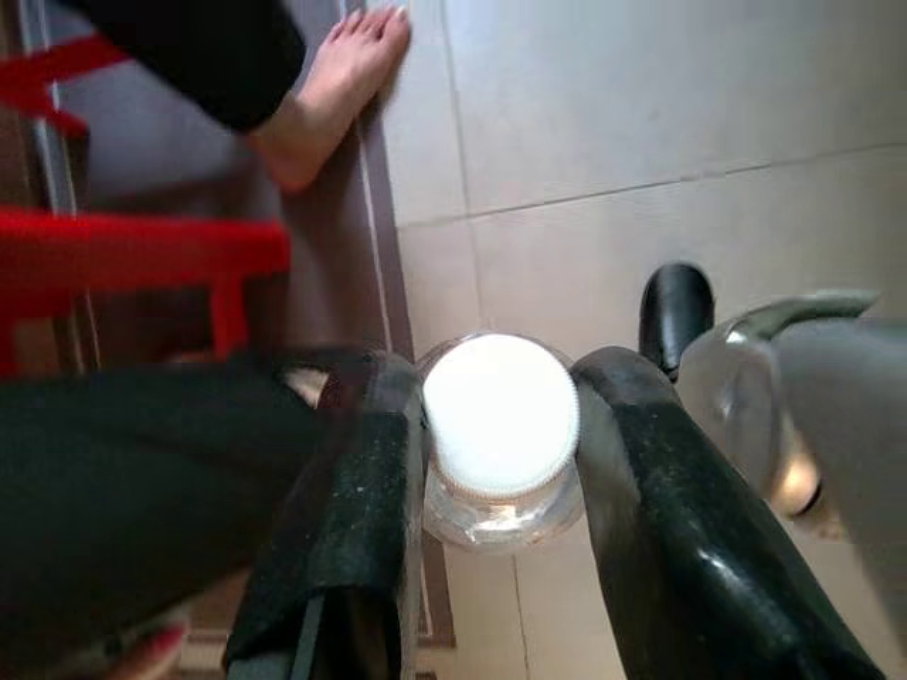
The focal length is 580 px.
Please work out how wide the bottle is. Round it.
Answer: 2 cm
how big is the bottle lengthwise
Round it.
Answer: 4 cm
